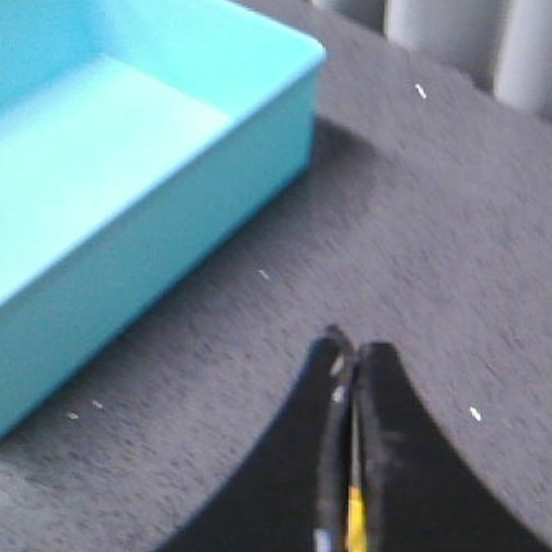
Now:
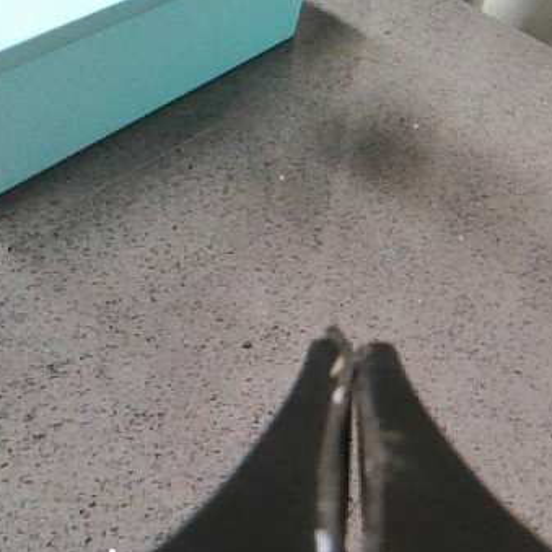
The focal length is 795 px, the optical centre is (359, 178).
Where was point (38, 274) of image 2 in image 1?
[58, 508]
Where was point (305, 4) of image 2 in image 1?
[314, 121]
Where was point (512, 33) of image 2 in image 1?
[531, 122]
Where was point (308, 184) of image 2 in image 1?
hidden
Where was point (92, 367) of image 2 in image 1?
out of view
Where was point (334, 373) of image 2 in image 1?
on the gripper
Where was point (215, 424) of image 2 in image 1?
out of view
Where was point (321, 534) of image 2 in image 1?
on the gripper
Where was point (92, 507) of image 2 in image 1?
out of view
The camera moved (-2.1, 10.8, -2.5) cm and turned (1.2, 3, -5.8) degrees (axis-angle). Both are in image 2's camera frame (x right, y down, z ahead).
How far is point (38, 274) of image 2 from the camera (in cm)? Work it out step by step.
Match in image 1: (58, 508)
Lens distortion: small
Corrected for the turn = (58, 508) rotated by (-1.2, -3, 5.8) degrees = (-27, 500)
Parallax in y = 500 - 274 = 226 px
Pixels from centre = 500 - 178 = 322 px
Depth = (focal length × move down - pixels from centre × move ahead) / parallax = (795 × 10.8 - 322 × (-2.5)) / 226 = (8586 - (-805)) / 226 = 9391 / 226 = 41.6 cm
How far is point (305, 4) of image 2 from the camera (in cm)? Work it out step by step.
Match in image 1: (314, 121)
Lens distortion: small
Corrected for the turn = (314, 121) rotated by (-1.2, -3, 5.8) degrees = (277, 131)
Parallax in y = 131 - 4 = 127 px
Pixels from centre = 131 - 178 = -47 px
Depth = (focal length × move down - pixels from centre × move ahead) / parallax = (795 × 10.8 - (-47) × (-2.5)) / 127 = (8586 - 117.5) / 127 = 8468.5 / 127 = 66.7 cm
